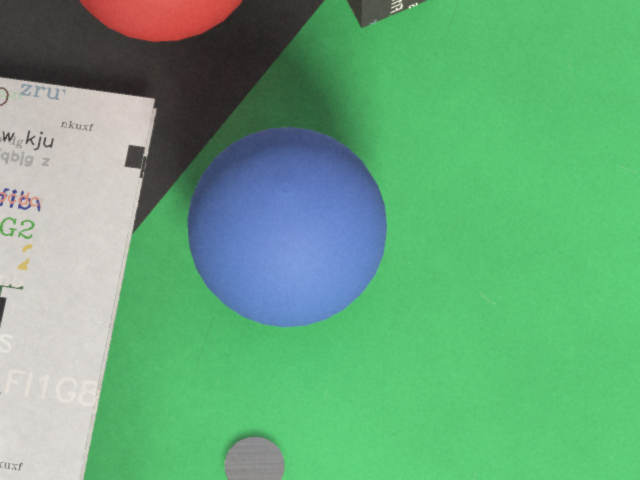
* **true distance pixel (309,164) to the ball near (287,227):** 2 centimetres.
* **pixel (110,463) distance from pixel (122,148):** 11 centimetres.
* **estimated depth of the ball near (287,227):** 76 centimetres.
